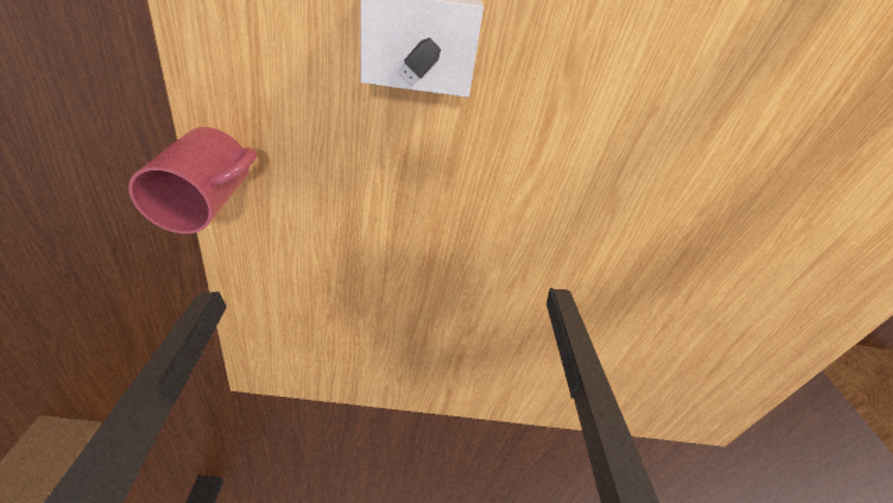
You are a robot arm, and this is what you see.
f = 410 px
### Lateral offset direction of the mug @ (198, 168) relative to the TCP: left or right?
left

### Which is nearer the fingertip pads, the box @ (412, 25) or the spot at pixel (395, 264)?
the box @ (412, 25)

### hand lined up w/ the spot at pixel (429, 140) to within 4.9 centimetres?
no

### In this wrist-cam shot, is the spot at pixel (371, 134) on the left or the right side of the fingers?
left

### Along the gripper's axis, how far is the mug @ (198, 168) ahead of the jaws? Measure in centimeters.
25.8 centimetres

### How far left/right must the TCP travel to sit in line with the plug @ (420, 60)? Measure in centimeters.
right: 0.2 centimetres

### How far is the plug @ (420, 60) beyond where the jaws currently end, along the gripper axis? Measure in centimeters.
24.1 centimetres

